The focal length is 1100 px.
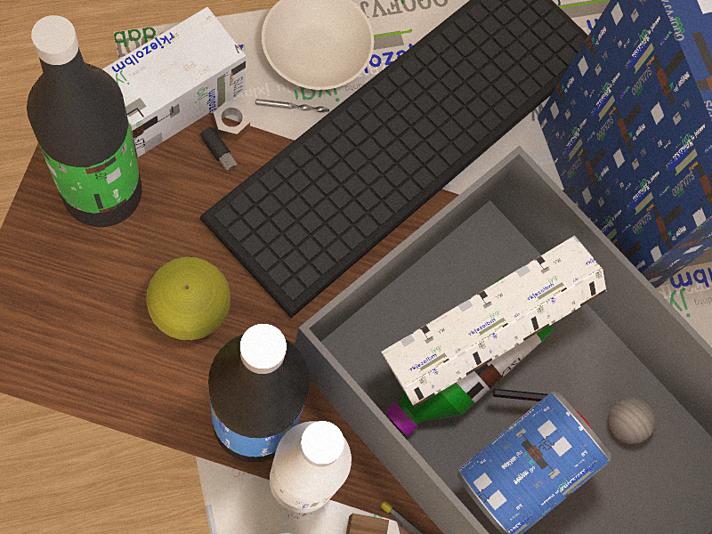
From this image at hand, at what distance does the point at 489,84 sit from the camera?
1117mm

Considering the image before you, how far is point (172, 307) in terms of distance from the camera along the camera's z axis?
0.962 m

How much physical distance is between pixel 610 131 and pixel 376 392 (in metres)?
0.317

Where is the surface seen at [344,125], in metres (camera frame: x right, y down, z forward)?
(-0.011, -0.139, 1.084)

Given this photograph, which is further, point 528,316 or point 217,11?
point 217,11

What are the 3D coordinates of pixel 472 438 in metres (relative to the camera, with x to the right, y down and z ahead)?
(0.107, 0.159, 1.020)

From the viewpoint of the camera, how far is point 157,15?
7.094ft

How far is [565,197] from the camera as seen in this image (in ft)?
3.193

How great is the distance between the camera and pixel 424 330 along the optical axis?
0.930 metres

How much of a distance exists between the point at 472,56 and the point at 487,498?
18.28 inches

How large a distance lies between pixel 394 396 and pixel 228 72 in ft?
1.121

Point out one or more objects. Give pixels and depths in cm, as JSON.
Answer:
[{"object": "can", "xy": [533, 465], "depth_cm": 88.6}, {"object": "bottle", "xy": [256, 392], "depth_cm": 78.0}, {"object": "box", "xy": [495, 320], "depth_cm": 91.6}]

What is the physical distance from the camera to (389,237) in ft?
3.518

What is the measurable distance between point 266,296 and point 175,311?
108 millimetres

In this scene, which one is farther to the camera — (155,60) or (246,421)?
(155,60)

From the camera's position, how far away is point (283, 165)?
1.064 meters

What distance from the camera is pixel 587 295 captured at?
93.5 cm

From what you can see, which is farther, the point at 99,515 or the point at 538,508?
the point at 99,515
